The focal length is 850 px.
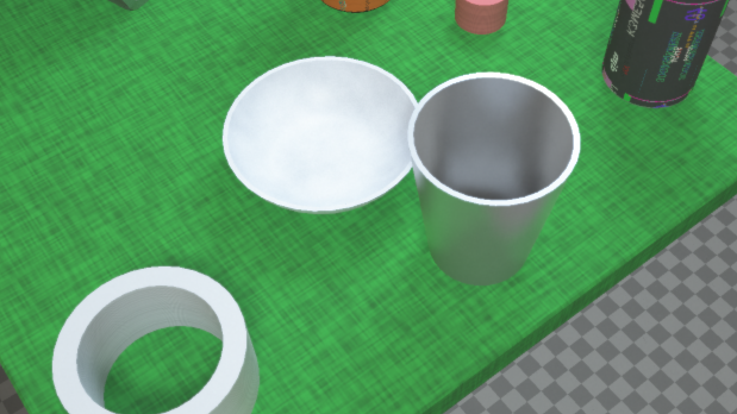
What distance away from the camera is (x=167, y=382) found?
19.17 inches

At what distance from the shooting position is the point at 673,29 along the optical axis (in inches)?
20.90

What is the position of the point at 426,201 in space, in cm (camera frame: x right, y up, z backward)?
(3.2, 0.3, -46.2)

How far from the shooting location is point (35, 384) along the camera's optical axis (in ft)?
1.60

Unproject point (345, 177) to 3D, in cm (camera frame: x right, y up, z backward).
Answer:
(-1.5, 1.9, -56.3)

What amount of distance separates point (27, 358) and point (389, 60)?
1.044 feet

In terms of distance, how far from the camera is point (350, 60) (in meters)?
0.58

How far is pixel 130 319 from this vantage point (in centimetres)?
48.6

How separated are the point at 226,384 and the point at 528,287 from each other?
193 mm

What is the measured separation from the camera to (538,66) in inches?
24.48

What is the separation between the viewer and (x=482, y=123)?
0.50 metres

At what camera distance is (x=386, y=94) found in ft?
1.90

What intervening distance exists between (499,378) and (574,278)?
2.495ft

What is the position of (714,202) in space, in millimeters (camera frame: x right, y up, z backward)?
(232, 3, -562)

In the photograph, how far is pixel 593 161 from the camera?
0.57 metres
